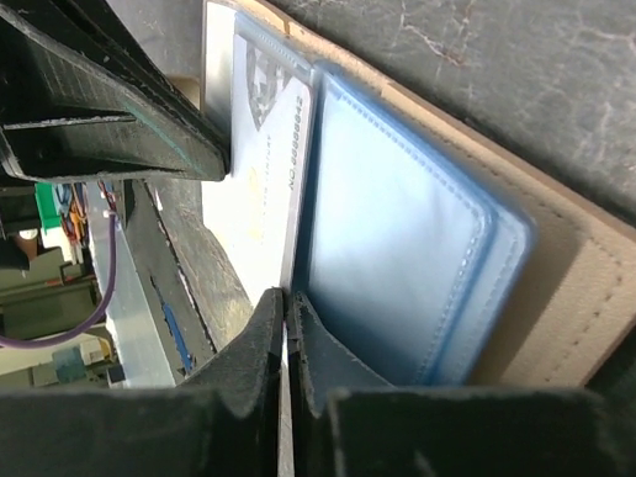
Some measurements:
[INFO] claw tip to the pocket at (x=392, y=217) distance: 2.4 in
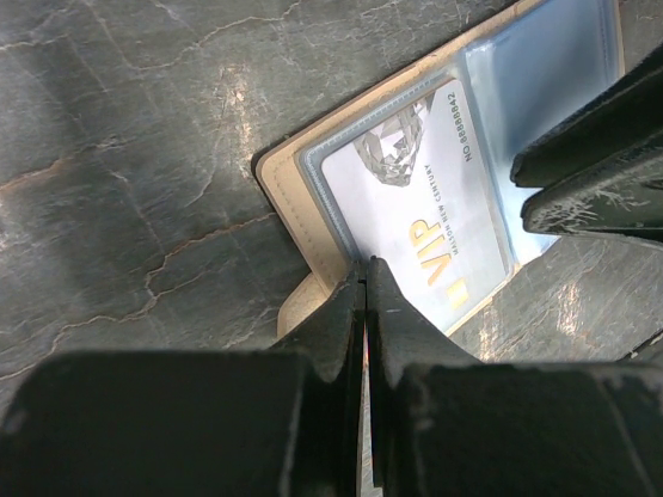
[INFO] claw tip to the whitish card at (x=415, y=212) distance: 1.1 in
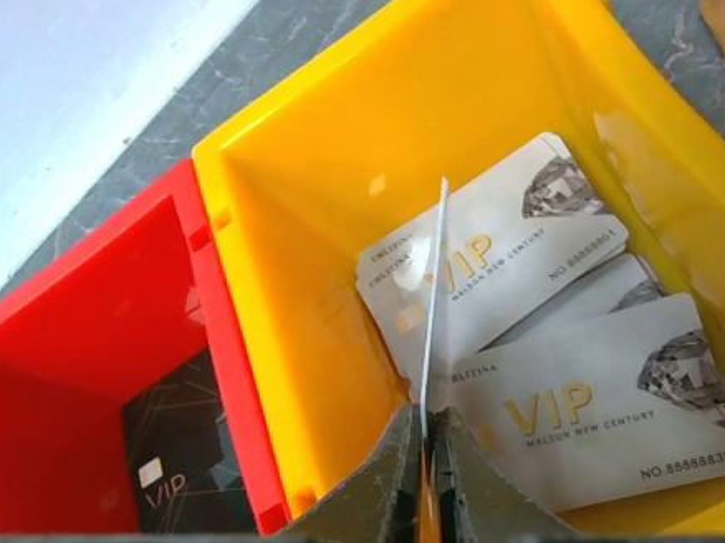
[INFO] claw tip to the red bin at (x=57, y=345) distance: 6.4 in
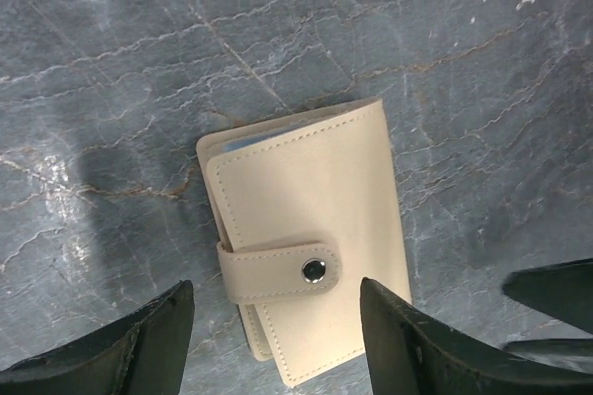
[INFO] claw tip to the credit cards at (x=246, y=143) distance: 2.2 in
